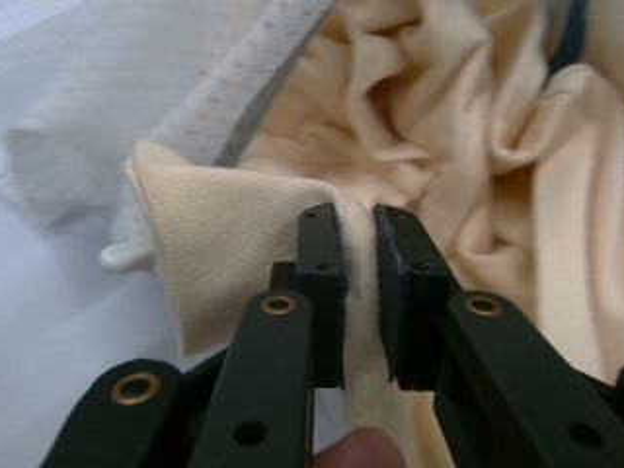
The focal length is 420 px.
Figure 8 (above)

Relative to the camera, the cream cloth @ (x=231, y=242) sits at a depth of 9.6 cm.
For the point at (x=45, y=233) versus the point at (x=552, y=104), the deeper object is the point at (x=45, y=233).
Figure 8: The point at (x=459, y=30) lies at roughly 11.1 cm from the camera.
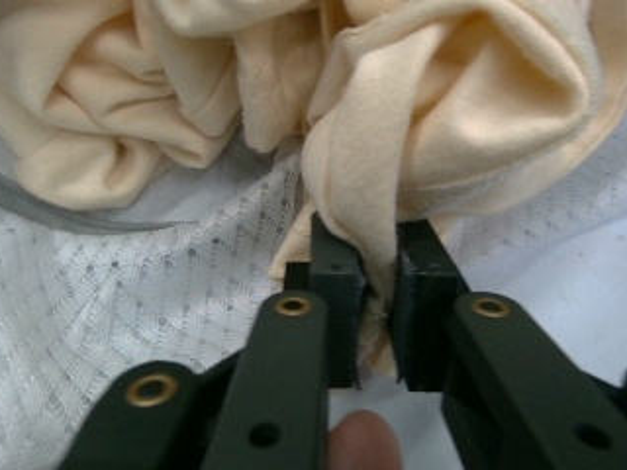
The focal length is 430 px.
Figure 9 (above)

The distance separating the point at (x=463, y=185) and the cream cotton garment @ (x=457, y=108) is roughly 1.6 cm.
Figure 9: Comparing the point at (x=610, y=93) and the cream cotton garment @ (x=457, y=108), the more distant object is the point at (x=610, y=93).
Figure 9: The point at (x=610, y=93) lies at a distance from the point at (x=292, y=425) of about 13.1 cm.
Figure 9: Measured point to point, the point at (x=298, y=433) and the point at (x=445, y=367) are 4.2 cm apart.
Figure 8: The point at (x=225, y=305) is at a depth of 10.1 cm.
